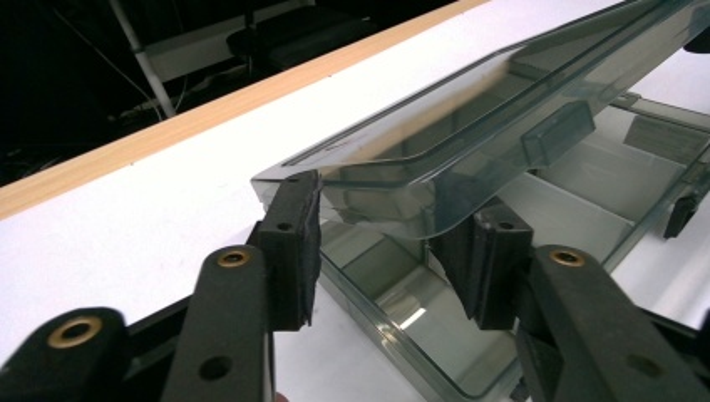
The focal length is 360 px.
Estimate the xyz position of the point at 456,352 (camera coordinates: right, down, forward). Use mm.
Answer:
(43, 64, 153)

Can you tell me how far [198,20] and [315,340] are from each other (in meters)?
1.713

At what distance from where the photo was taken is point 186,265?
20.8 cm

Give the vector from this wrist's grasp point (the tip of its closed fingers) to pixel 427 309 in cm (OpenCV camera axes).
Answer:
(2.4, 4.8, 5.7)

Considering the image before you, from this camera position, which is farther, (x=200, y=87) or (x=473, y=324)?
(x=200, y=87)

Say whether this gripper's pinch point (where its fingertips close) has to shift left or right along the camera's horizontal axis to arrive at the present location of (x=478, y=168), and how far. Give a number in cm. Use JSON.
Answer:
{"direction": "right", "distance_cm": 2.0}

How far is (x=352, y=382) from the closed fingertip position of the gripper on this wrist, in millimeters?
83

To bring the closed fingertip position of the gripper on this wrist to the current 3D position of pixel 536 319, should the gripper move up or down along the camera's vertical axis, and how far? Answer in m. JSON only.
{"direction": "down", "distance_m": 0.021}

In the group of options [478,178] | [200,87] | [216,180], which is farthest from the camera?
[200,87]

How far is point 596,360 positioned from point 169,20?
6.112 ft

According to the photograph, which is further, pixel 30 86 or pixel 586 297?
pixel 30 86

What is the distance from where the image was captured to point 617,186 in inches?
7.30

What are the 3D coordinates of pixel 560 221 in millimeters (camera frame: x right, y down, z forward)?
(110, 11, 193)

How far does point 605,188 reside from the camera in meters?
0.191

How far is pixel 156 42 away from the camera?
1.377 meters

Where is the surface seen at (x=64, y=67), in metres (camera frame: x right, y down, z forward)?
(-1.129, -0.518, 1.401)

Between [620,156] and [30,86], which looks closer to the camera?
[620,156]

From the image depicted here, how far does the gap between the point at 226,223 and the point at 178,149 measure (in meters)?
0.113

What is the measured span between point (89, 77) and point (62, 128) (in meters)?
0.236

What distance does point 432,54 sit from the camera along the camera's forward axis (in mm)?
376

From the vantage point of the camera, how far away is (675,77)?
0.289m

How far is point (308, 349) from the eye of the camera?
0.533 ft

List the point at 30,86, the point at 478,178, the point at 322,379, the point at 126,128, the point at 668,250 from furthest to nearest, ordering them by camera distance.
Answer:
the point at 126,128 → the point at 30,86 → the point at 668,250 → the point at 322,379 → the point at 478,178

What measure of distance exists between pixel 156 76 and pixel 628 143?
157.7 centimetres

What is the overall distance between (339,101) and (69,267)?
23.2cm

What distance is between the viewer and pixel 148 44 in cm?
136.3

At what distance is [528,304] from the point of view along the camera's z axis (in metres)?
0.074
